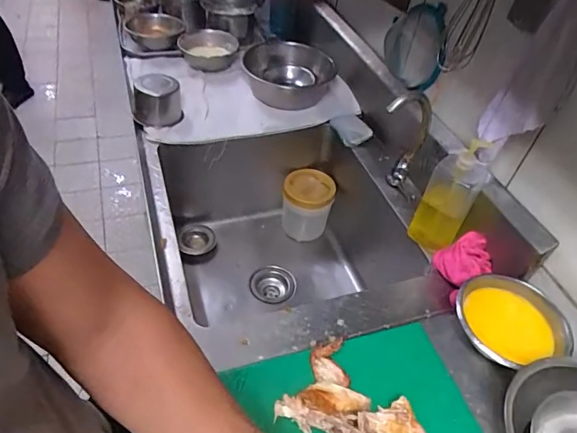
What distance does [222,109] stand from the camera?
118.3 cm

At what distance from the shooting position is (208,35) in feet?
4.339

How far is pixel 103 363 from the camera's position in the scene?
377 millimetres

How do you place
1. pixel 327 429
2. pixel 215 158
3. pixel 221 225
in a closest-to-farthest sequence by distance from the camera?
pixel 327 429
pixel 215 158
pixel 221 225

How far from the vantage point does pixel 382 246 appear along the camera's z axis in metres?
1.293

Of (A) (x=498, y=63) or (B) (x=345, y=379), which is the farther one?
(A) (x=498, y=63)

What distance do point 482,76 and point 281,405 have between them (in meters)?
0.671

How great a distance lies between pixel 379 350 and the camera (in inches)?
27.28

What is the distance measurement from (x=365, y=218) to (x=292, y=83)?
43.2 cm

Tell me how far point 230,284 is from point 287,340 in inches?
18.98

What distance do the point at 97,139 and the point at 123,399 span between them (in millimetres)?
2133

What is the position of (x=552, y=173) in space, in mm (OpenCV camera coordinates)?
(473, -77, 792)

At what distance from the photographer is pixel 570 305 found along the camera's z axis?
0.736 metres

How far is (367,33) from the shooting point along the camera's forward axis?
1.135 m

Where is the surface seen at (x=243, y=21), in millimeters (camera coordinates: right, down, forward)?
(-137, -603, 1365)

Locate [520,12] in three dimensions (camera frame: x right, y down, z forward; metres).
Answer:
(0.397, -0.350, 0.758)

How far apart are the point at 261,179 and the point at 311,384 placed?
2.342 ft

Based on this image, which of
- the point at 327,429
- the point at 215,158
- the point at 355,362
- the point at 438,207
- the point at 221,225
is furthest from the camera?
the point at 221,225

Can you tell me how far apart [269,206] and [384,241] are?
1.141 feet

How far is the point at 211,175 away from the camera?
1197 millimetres

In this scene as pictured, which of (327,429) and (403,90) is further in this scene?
(403,90)

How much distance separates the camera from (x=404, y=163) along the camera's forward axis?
97.6 centimetres

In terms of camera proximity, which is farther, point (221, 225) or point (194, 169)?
point (221, 225)
